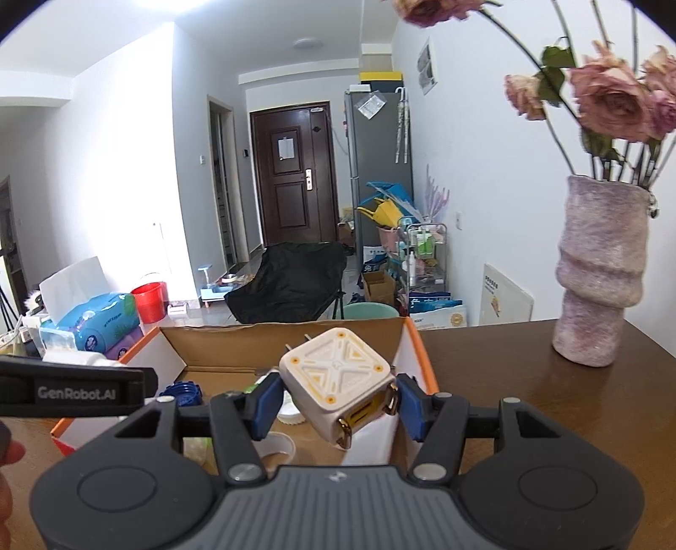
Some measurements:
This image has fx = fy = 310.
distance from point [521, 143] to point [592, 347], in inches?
About 33.4 inches.
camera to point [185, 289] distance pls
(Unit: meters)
The depth is 2.570 meters.
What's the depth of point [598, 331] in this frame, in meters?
The depth is 0.300 meters.
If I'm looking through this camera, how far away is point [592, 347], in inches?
12.1 inches or so.
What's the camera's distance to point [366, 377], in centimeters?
That's 12.4 centimeters.
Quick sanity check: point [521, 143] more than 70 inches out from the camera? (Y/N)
N
